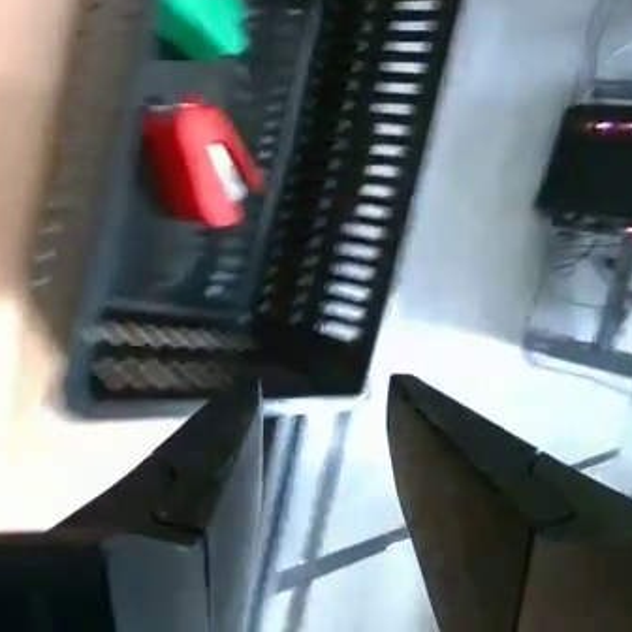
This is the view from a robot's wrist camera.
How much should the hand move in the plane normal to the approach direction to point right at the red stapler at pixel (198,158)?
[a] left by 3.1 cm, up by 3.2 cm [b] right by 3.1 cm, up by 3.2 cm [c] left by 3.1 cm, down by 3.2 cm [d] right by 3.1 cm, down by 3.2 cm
a

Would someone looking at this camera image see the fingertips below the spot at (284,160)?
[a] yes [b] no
a

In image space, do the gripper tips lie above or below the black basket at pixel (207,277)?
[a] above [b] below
b

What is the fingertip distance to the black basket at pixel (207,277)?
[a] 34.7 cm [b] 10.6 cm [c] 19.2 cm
b

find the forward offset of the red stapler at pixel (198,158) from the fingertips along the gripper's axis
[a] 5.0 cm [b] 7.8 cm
b

